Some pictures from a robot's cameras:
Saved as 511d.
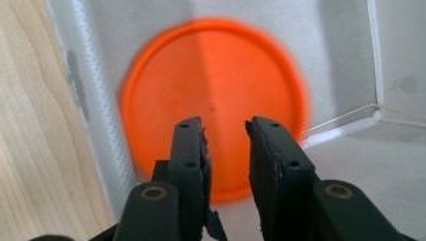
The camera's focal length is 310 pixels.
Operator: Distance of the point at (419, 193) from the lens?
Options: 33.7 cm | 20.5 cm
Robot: 20.5 cm
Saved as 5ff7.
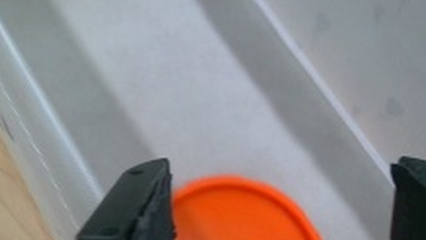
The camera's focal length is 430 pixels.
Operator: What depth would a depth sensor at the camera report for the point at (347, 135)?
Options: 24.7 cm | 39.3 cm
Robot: 39.3 cm
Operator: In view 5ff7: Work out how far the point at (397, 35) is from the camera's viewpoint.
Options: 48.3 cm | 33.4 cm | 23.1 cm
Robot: 33.4 cm
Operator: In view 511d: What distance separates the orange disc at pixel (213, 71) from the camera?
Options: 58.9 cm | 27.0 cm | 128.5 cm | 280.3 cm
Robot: 27.0 cm
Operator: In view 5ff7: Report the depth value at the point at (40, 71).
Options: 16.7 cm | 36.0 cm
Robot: 36.0 cm
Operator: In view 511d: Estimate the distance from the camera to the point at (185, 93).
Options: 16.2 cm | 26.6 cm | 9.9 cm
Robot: 26.6 cm
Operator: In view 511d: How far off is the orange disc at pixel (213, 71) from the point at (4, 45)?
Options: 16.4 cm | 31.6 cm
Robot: 16.4 cm
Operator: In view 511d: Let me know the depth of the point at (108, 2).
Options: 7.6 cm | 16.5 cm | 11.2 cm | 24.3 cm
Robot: 24.3 cm
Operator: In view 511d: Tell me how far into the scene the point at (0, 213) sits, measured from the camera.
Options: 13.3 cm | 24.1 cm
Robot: 24.1 cm
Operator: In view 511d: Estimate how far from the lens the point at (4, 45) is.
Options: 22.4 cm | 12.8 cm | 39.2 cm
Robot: 22.4 cm
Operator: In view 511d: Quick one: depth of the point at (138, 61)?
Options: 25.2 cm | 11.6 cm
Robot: 25.2 cm
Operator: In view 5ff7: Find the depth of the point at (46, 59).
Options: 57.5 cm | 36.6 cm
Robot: 36.6 cm
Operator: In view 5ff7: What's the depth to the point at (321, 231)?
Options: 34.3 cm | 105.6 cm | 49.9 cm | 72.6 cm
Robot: 34.3 cm
